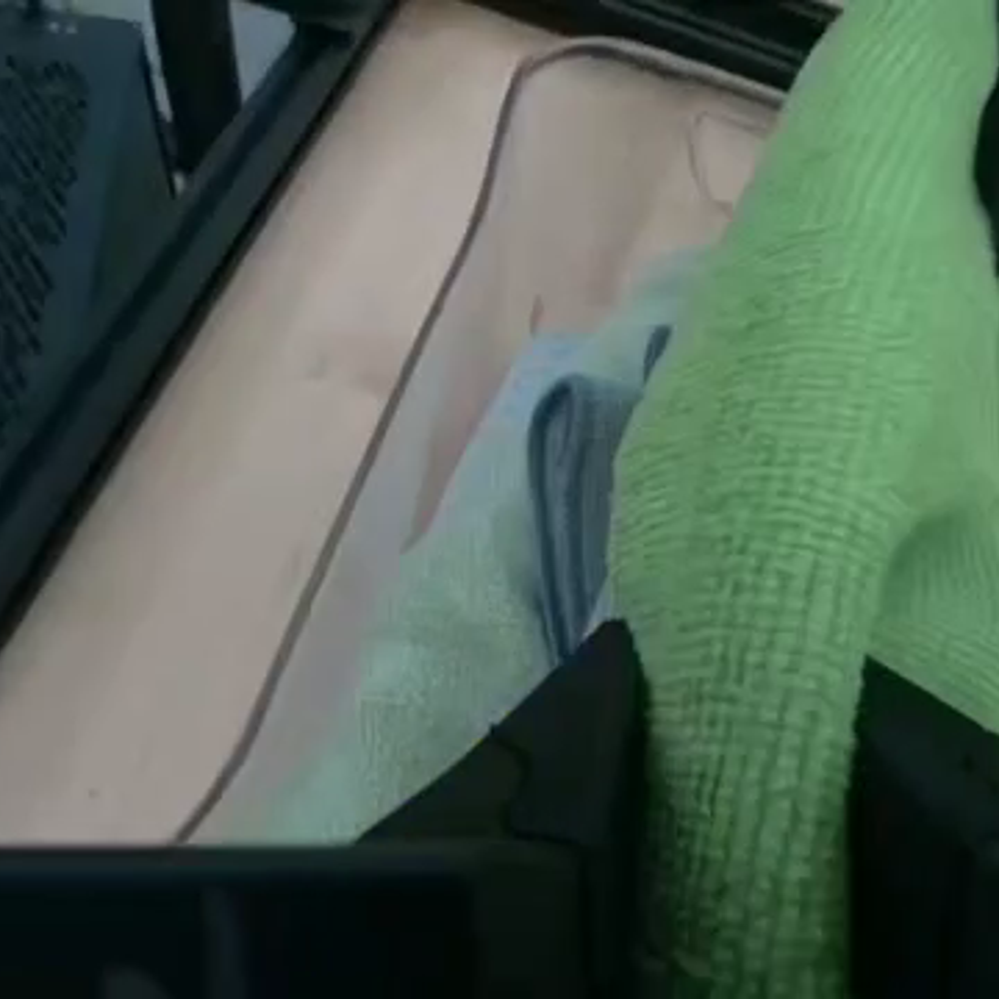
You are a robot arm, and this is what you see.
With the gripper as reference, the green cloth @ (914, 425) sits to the right.
